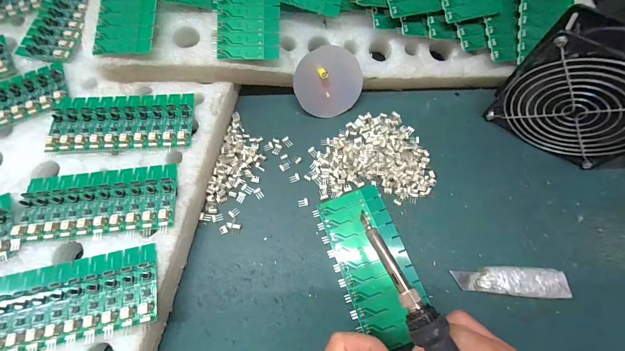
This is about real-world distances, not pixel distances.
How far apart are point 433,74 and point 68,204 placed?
388mm

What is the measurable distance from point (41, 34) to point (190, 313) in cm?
35.8

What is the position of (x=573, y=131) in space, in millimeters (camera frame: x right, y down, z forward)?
(249, -42, 276)

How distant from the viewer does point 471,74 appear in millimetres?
323

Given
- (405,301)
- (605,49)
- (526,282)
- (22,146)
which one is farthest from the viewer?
(22,146)

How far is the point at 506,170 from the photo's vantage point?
0.306 meters

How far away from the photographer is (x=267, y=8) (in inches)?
11.63

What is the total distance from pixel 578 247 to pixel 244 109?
0.376m

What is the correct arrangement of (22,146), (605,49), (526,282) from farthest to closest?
(22,146)
(526,282)
(605,49)

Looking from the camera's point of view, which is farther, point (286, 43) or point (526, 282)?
point (286, 43)

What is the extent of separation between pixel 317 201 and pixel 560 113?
24.5 cm

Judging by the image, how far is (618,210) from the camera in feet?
0.956

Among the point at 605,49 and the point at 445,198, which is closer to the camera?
the point at 605,49

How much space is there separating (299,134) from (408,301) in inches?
8.29

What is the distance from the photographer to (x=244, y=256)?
282 millimetres

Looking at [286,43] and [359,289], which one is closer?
[359,289]

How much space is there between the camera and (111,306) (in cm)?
23.2

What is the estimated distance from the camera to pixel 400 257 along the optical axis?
0.266 metres

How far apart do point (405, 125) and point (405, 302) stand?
20.8cm

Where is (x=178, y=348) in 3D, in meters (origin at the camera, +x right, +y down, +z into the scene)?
(-0.118, 0.153, 0.255)

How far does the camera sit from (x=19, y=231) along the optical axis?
25.5cm

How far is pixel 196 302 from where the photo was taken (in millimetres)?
270

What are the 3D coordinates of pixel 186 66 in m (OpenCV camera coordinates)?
(-0.129, -0.112, 0.296)
